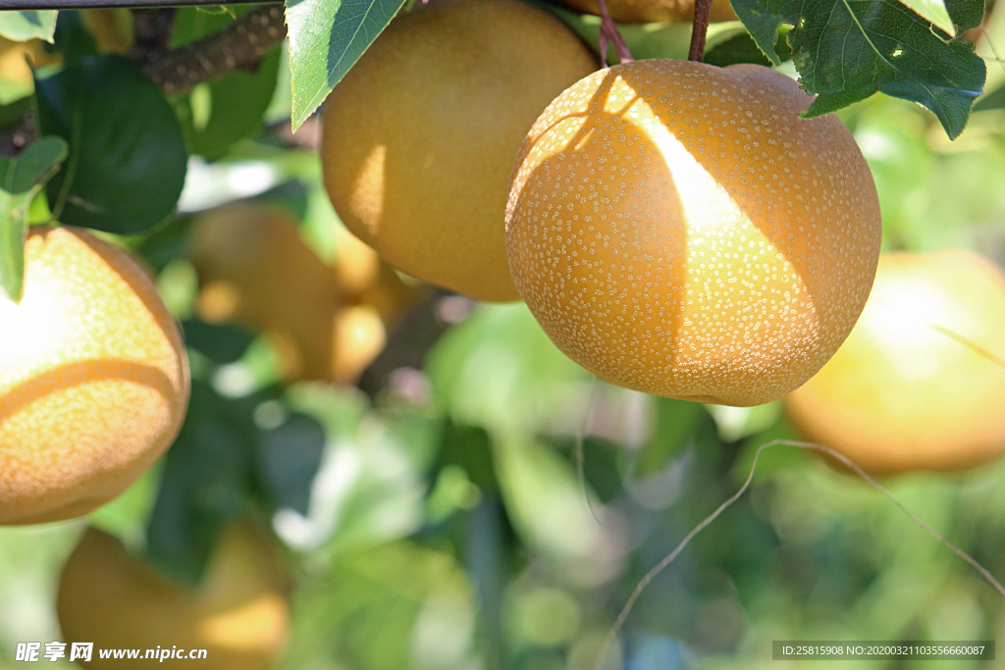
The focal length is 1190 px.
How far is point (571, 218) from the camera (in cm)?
28.5
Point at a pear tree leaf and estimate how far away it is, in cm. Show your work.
Pixel: (112, 145)
Edges: (85, 59), (137, 232)
Apparent span = √((137 − 85)² + (232 − 59)²) = 181 px
Actual span ≈ 5.8 cm
Depth = focal length × actual span / apparent span = 1190 × 5.8 / 181 = 38.1 cm
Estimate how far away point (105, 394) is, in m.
0.337
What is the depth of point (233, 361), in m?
0.566
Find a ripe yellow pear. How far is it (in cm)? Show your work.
Pixel: (694, 231)
Edges: (515, 168), (869, 288)
Apparent span = √((869 − 515)² + (288 − 168)²) = 374 px
Actual span ≈ 8.9 cm
Depth = focal length × actual span / apparent span = 1190 × 8.9 / 374 = 28.3 cm
